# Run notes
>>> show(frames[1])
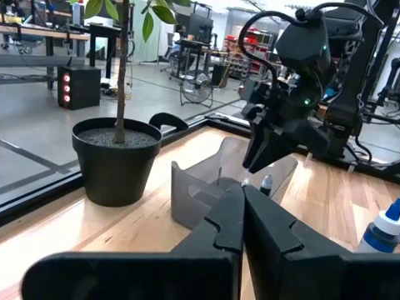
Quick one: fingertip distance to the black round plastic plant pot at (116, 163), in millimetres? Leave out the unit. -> 270
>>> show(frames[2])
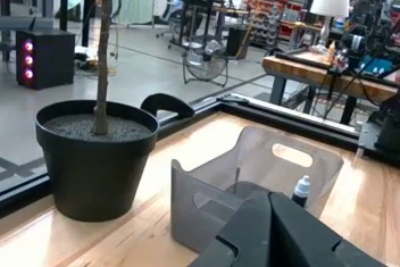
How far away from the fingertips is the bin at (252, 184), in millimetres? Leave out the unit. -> 424
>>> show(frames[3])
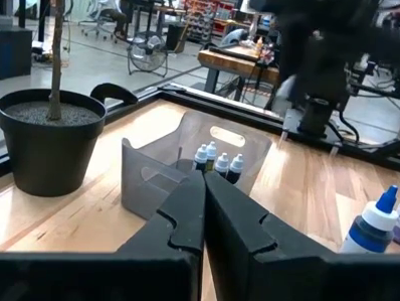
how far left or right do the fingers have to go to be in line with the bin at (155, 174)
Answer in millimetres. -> 34 left
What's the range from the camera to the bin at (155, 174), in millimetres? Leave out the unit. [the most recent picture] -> 351
